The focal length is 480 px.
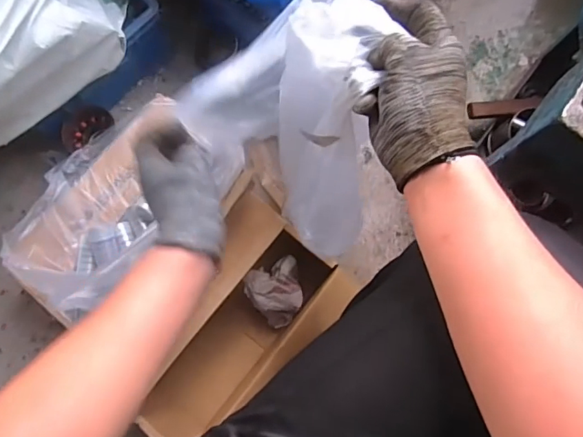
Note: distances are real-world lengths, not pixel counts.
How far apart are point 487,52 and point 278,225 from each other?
1.795ft

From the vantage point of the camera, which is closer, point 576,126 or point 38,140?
point 576,126

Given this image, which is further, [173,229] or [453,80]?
[173,229]

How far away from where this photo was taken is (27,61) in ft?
1.99

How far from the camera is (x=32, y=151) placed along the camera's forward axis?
2.913 feet

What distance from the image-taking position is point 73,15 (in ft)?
2.08

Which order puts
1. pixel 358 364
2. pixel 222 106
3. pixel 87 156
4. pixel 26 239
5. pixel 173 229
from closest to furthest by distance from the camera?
pixel 358 364 < pixel 173 229 < pixel 222 106 < pixel 26 239 < pixel 87 156

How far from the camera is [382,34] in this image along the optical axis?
1.244 ft

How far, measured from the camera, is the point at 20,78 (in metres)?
0.63

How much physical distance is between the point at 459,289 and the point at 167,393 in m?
0.65

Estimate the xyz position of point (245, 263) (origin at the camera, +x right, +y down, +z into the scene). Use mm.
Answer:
(-68, 67, 710)

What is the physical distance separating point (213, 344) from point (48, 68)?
1.655 feet

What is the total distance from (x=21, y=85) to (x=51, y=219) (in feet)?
0.63

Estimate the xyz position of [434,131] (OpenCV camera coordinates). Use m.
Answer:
(0.102, -0.062, 0.343)

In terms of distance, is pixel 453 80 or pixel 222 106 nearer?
pixel 453 80

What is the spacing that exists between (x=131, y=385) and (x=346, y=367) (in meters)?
0.18

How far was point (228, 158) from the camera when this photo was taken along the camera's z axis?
27.56 inches

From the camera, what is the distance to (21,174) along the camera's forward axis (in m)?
0.88

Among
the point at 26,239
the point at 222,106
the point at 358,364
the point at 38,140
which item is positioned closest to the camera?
the point at 358,364

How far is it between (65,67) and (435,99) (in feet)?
1.84

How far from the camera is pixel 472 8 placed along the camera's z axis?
940 millimetres

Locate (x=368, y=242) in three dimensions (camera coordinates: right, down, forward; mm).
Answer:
(138, 44, 863)

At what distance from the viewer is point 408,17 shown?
383 millimetres
